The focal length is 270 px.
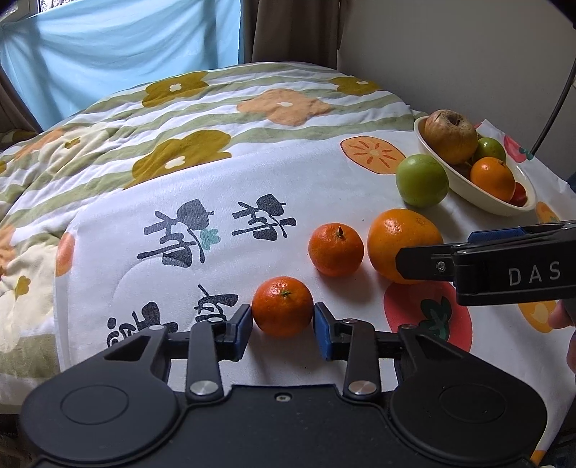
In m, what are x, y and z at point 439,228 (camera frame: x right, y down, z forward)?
(0.150, -0.021, 0.228)

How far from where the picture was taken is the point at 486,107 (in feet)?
2.169

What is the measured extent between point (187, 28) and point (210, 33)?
138 millimetres

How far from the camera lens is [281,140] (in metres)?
0.619

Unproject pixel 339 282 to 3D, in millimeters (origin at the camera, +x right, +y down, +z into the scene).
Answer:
(40, 23, 190)

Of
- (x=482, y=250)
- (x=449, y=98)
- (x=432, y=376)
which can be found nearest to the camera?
(x=432, y=376)

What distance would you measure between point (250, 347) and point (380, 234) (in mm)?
112

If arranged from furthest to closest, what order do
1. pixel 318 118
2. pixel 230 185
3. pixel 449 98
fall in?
pixel 449 98 → pixel 318 118 → pixel 230 185

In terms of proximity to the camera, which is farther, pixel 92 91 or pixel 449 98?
pixel 92 91

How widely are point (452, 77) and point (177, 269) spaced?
3.734ft

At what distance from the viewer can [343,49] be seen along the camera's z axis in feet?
3.767

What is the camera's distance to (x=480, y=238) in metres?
0.157

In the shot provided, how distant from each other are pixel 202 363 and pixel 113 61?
1.517 meters

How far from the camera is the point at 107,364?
62 mm

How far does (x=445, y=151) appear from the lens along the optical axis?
268mm

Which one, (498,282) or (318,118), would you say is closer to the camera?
(498,282)

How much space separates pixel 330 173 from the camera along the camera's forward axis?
0.873 feet

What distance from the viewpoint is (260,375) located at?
147 mm

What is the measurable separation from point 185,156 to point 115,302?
0.489 meters

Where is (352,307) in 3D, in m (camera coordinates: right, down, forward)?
(0.048, 0.040, 0.177)

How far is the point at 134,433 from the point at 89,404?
0.017 metres

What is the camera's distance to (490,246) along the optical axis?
0.084m

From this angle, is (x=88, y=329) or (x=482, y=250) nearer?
(x=482, y=250)
